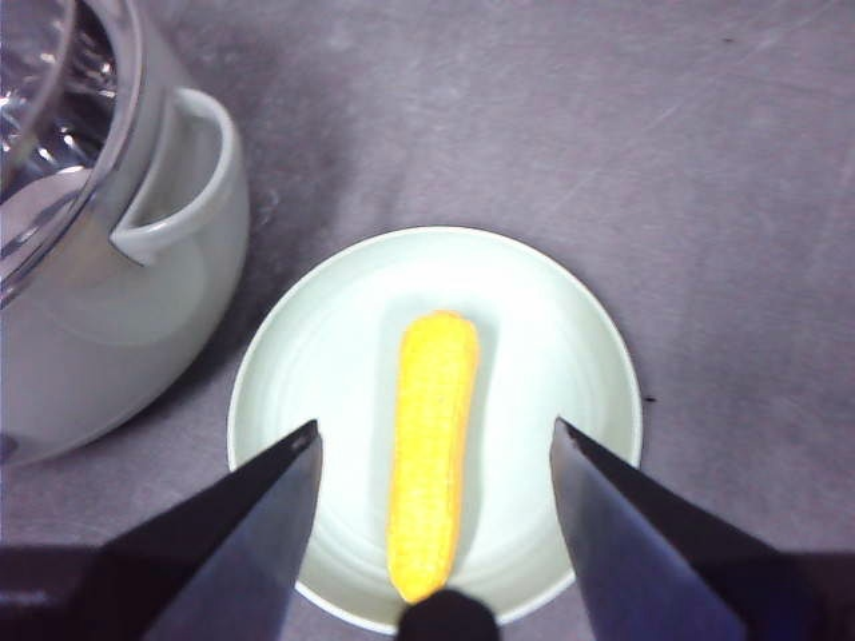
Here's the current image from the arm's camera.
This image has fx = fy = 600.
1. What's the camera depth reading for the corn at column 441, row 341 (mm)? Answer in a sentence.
From the look of it, the corn is 288 millimetres from the camera.
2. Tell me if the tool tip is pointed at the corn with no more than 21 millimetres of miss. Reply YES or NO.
NO
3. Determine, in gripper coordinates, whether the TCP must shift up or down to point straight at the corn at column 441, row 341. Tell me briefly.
You'd move down.
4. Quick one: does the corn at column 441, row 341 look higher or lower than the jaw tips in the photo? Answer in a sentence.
The corn at column 441, row 341 is higher in the photo.
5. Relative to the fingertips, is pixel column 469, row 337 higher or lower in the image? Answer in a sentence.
In the image, pixel column 469, row 337 appears higher than the fingertips.
